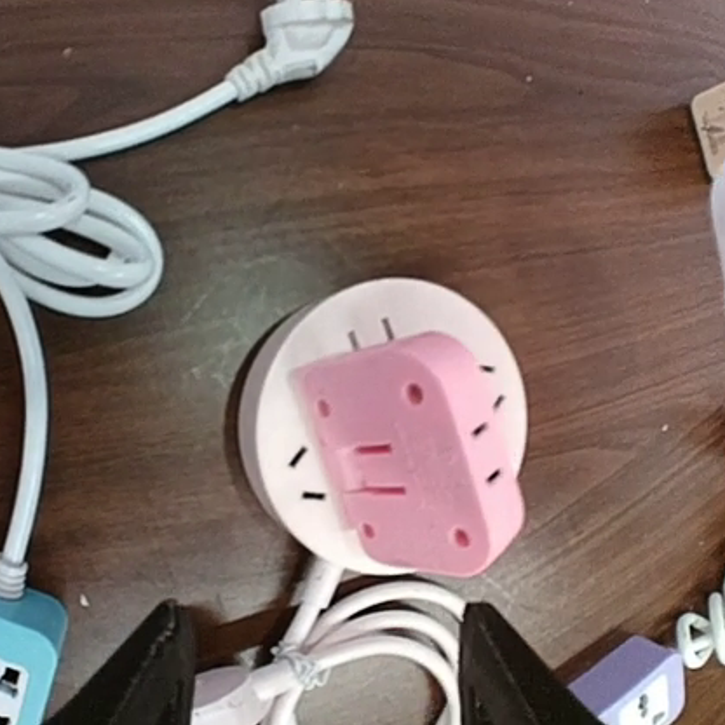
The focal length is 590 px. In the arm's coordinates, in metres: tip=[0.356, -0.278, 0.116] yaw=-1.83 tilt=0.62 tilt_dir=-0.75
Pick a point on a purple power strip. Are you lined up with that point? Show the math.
Purple power strip: at (636, 689)
Going straight down, the gripper lands at: (225, 513)
Error right in the picture ≈ 0.187 m
Error up in the picture ≈ -0.106 m
Picture right, in the arm's axes = (cos(yaw), sin(yaw)) = (cos(-1.83), sin(-1.83)) = (-0.256, -0.967)
Picture up, in the arm's axes = (-sin(yaw), cos(yaw)) = (0.967, -0.256)
Move = error right · picture right + error up · picture up = 0.187 · (-0.256, -0.967) + (-0.106) · (0.967, -0.256) = (-0.150, -0.154) m
Goal = tip + move = (0.356, -0.278) + (-0.150, -0.154) = (0.206, -0.432) m
Length of the move = √((-0.150)² + (-0.154)²) = 0.215 m
Lined up (within 0.02 m)? 0.215 ≥ 0.02, so no
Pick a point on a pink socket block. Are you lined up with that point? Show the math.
Pink socket block: at (406, 413)
Going straight down, the gripper lands at: (225, 513)
Error right in the picture ≈ 0.034 m
Error up in the picture ≈ 0.037 m
Picture right, in the arm's axes = (cos(yaw), sin(yaw)) = (cos(-1.83), sin(-1.83)) = (-0.256, -0.967)
Picture up, in the arm's axes = (-sin(yaw), cos(yaw)) = (0.967, -0.256)
Move = error right · picture right + error up · picture up = 0.034 · (-0.256, -0.967) + 0.037 · (0.967, -0.256) = (0.027, -0.042) m
Goal = tip + move = (0.356, -0.278) + (0.027, -0.042) = (0.383, -0.320) m
Length of the move = √(0.027² + (-0.042)²) = 0.050 m
Lined up (within 0.02 m)? 0.050 ≥ 0.02, so no
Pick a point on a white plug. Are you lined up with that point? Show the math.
White plug: at (307, 27)
Going straight down, the gripper lands at: (225, 513)
Error right in the picture ≈ 0.020 m
Error up in the picture ≈ 0.174 m
Picture right, in the arm's axes = (cos(yaw), sin(yaw)) = (cos(-1.83), sin(-1.83)) = (-0.256, -0.967)
Picture up, in the arm's axes = (-sin(yaw), cos(yaw)) = (0.967, -0.256)
Move = error right · picture right + error up · picture up = 0.020 · (-0.256, -0.967) + 0.174 · (0.967, -0.256) = (0.163, -0.064) m
Goal = tip + move = (0.356, -0.278) + (0.163, -0.064) = (0.519, -0.342) m
Length of the move = √(0.163² + (-0.064)²) = 0.175 m
Lined up (within 0.02 m)? 0.175 ≥ 0.02, so no
